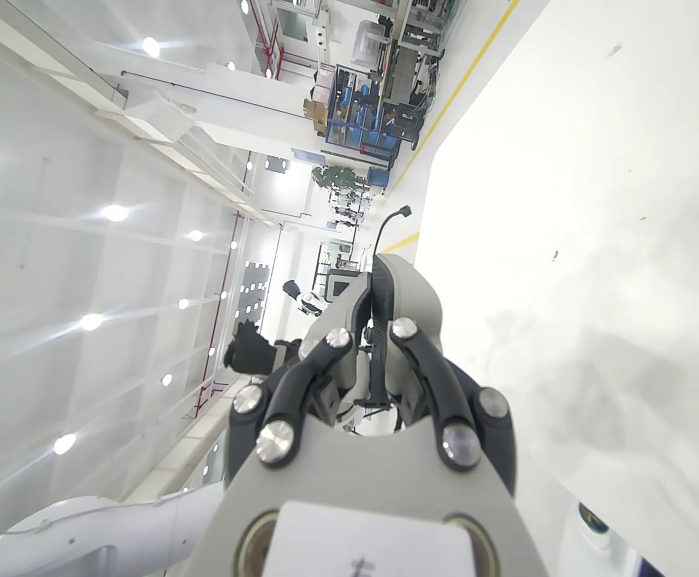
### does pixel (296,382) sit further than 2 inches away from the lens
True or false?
true

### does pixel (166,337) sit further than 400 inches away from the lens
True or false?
false

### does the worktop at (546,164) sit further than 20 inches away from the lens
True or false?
false

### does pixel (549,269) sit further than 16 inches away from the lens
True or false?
false

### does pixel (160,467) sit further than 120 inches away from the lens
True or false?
true

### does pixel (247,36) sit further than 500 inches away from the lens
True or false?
false

